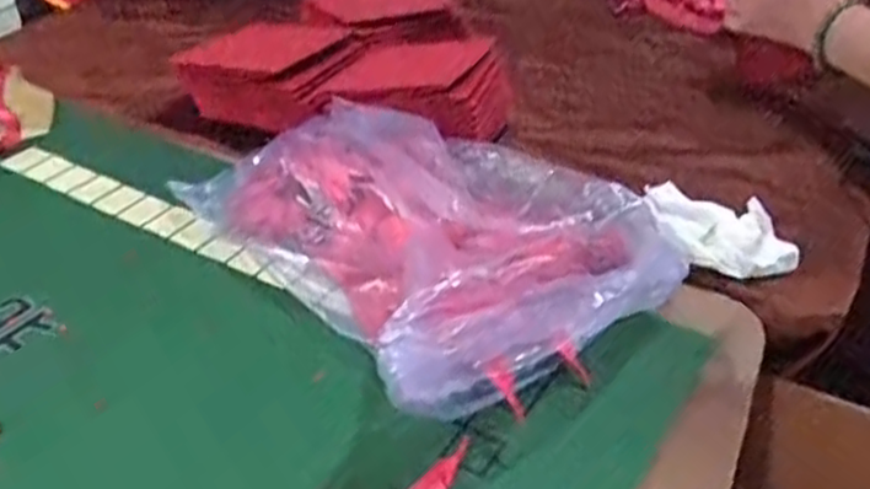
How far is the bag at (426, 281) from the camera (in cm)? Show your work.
Edge pixels: (169, 183), (686, 274)
Actual span ~ 40.4 cm
Span in pixels = sqrt((686 - 169)**2 + (274 - 183)**2) = 525 px
Focal length ~ 870 px
Distance from the camera = focal length * actual span / span in pixels = 870 * 40.4 / 525 = 66.9 cm
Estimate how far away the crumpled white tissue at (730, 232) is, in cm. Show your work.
Edge pixels: (659, 222), (798, 248)
Actual span ~ 11.6 cm
Span in pixels = sqrt((798 - 659)**2 + (248 - 222)**2) = 141 px
Distance from the camera = focal length * actual span / span in pixels = 870 * 11.6 / 141 = 71.6 cm
